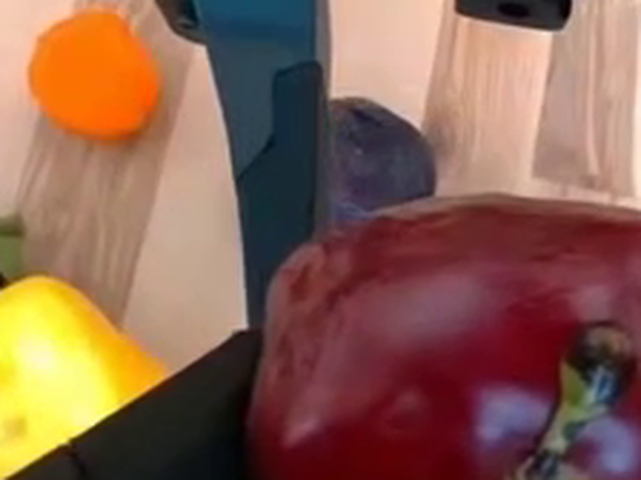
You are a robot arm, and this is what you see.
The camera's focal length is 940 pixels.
After an up-down flip of the picture, where would the apple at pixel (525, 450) sit relative to the small round orange fruit at pixel (93, 75): right or left?

right

If the hand sits mid-frame, which side of it, left or right, has less room to spare because of the apple?

right

If the small round orange fruit at pixel (93, 75) were in the middle of the frame, which direction, left or right, would the camera turn to put the dark purple fruit at pixel (379, 147) there instead?

right

With a dark bar growing down from the image's top, would the apple stay uncovered longer than the small round orange fruit at pixel (93, 75)?

yes

Suppose a radar at the camera lens pinged once. Would the echo off the small round orange fruit at pixel (93, 75) arrive before the echo off the apple?

no

